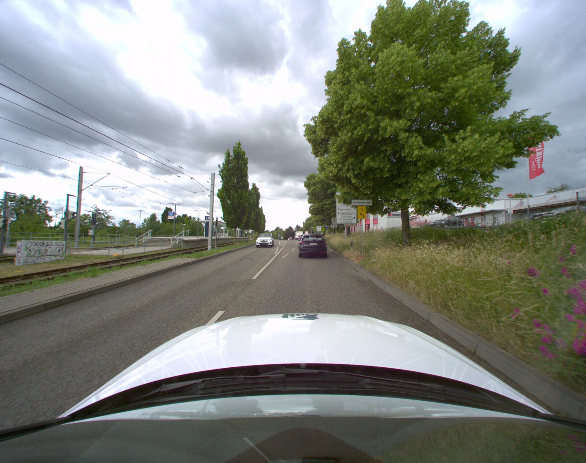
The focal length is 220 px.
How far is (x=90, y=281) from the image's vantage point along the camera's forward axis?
20.3 ft

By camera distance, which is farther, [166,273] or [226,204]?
[226,204]

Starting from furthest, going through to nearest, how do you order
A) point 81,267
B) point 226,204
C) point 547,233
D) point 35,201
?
point 35,201 → point 226,204 → point 81,267 → point 547,233

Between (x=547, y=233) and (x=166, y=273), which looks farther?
(x=166, y=273)

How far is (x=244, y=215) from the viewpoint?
26.2 metres

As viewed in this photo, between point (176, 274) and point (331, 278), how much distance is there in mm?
5765

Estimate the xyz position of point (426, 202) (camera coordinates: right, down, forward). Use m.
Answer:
(4.84, -1.01, 8.17)

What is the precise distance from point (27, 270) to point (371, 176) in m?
16.8

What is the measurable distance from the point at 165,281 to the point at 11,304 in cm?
310

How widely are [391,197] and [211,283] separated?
8299 mm

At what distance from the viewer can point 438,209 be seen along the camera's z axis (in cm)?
814

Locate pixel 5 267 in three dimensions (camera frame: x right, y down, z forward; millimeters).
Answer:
(-14479, 1805, 10880)

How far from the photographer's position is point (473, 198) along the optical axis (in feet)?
22.6

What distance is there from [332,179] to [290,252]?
8359 mm

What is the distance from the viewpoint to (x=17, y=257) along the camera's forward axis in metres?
14.0

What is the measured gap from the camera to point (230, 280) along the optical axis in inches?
276

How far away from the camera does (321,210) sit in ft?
83.6

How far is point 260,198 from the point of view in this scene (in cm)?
4232

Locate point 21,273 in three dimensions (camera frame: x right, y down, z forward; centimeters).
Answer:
(-1242, 193, 988)

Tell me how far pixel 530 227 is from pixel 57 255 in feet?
74.7

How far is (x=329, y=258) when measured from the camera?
12574mm

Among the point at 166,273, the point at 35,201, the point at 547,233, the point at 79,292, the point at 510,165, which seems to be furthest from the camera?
the point at 35,201

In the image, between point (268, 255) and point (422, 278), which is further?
point (268, 255)
